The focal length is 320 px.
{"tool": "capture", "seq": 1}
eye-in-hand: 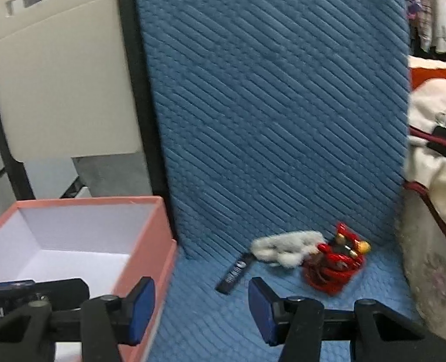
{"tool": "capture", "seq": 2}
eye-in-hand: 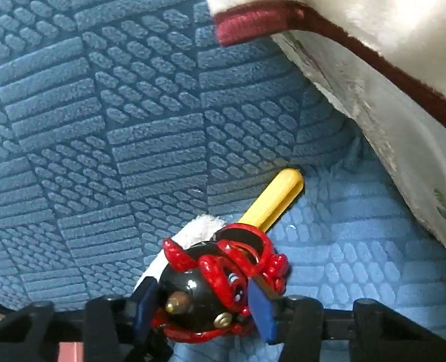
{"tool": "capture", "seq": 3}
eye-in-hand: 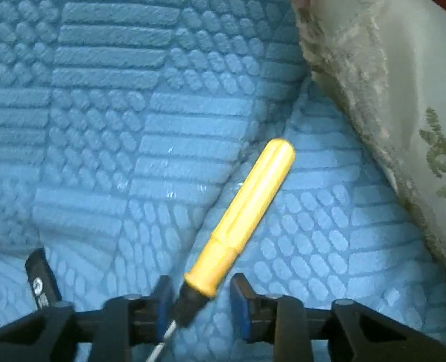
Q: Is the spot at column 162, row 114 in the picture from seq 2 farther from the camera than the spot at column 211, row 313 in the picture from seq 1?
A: no
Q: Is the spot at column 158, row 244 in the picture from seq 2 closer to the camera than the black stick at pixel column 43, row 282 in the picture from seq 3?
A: no
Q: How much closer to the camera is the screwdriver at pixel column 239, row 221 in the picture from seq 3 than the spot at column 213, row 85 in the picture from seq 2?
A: 2.5 centimeters
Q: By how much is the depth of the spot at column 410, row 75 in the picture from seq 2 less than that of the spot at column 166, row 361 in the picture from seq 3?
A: 8.3 centimeters
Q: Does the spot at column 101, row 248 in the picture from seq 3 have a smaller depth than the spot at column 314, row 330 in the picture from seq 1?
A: no
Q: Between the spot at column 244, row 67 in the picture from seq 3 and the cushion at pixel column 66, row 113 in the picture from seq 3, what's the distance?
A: 11.5 centimeters
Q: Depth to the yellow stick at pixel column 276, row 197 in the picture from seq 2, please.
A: 21.4 centimeters
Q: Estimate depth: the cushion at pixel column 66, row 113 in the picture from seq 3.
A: 18.1 centimeters
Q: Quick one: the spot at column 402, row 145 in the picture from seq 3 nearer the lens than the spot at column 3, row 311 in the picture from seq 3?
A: yes
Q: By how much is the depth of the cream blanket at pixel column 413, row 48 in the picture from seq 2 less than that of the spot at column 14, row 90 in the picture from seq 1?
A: 39.5 centimeters
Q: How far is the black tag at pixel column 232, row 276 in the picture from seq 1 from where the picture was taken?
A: 45.3 centimeters
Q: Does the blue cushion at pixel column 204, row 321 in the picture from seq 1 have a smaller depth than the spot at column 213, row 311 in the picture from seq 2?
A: no
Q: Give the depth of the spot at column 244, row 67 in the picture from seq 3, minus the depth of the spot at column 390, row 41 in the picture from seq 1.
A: -15.2 centimeters
